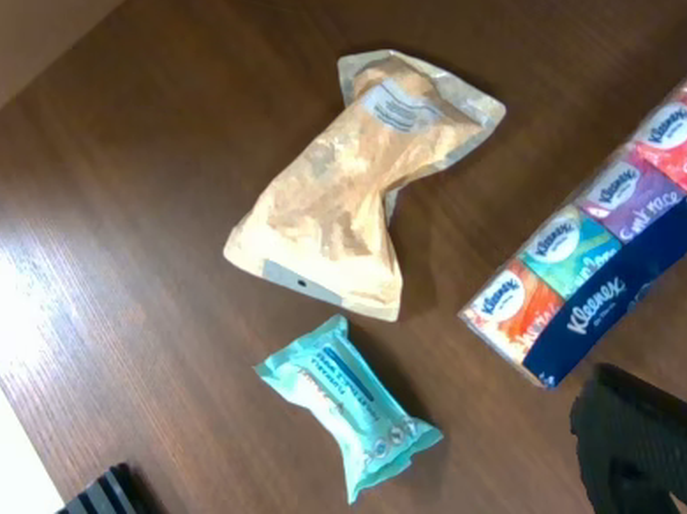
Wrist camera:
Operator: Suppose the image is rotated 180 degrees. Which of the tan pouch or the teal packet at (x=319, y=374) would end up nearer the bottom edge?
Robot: the tan pouch
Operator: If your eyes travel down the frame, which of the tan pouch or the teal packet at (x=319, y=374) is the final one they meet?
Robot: the teal packet
